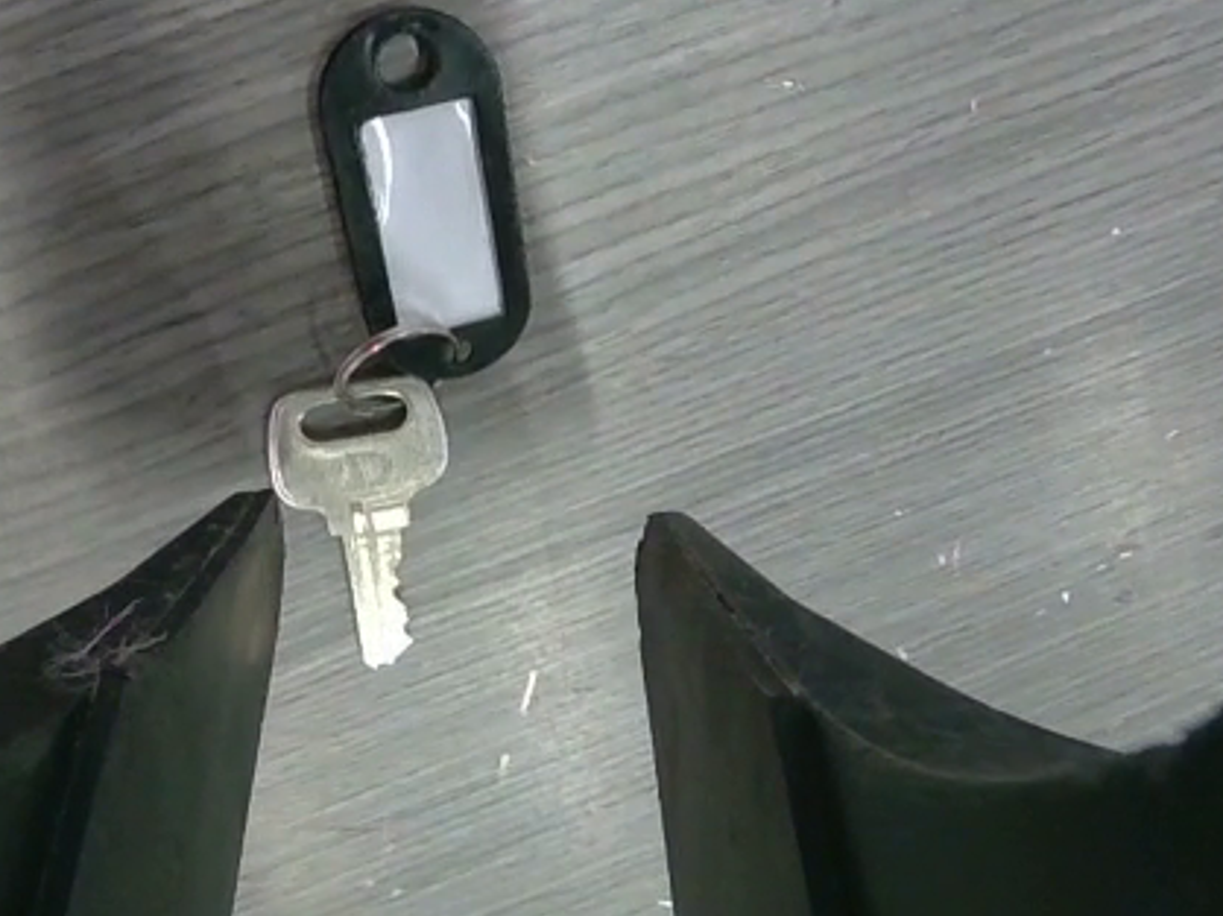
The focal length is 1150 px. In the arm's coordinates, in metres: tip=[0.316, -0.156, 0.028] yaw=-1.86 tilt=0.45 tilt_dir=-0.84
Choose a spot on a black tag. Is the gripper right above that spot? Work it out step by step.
Black tag: pixel (425, 209)
Going straight down, the gripper lands at: (430, 461)
Error right in the picture ≈ -0.001 m
Error up in the picture ≈ 0.038 m
Picture right, in the arm's axes = (cos(yaw), sin(yaw)) = (cos(-1.86), sin(-1.86)) = (-0.285, -0.958)
Picture up, in the arm's axes = (-sin(yaw), cos(yaw)) = (0.958, -0.285)
Move = error right × picture right + error up × picture up = -0.001 × (-0.285, -0.958) + 0.038 × (0.958, -0.285) = (0.037, -0.010) m
Goal = tip + move = (0.316, -0.156) + (0.037, -0.010) = (0.353, -0.166) m
Distance to move = √(0.037² + (-0.010)²) = 0.038 m
Lined up (within 0.02 m)? 0.038 ≥ 0.02, so no
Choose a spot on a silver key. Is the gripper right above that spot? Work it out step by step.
Silver key: pixel (367, 487)
Going straight down, the gripper lands at: (430, 461)
Error right in the picture ≈ -0.009 m
Error up in the picture ≈ -0.004 m
Picture right, in the arm's axes = (cos(yaw), sin(yaw)) = (cos(-1.86), sin(-1.86)) = (-0.285, -0.958)
Picture up, in the arm's axes = (-sin(yaw), cos(yaw)) = (0.958, -0.285)
Move = error right × picture right + error up × picture up = -0.009 × (-0.285, -0.958) + (-0.004) × (0.958, -0.285) = (-0.001, 0.010) m
Goal = tip + move = (0.316, -0.156) + (-0.001, 0.010) = (0.315, -0.146) m
Distance to move = √((-0.001)² + 0.010²) = 0.010 m
Lined up (within 0.02 m)? 0.010 < 0.02, so yes
